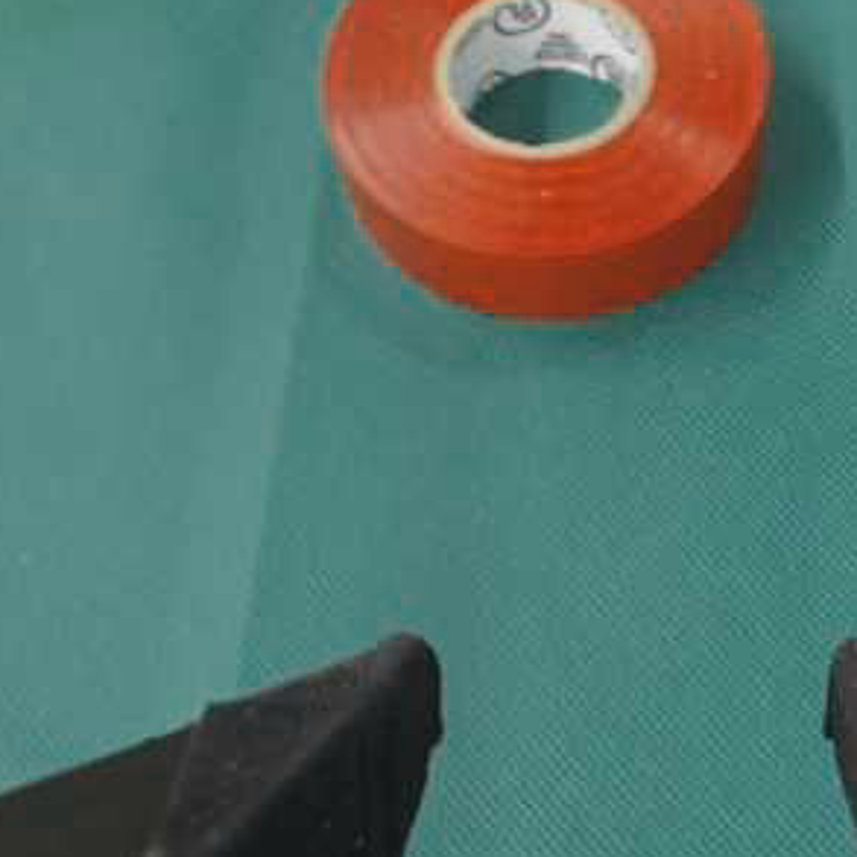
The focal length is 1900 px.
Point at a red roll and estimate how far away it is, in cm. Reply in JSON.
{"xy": [586, 226], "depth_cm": 30.1}
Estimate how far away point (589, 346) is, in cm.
31.4
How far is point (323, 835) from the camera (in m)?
0.127
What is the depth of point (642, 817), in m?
0.280
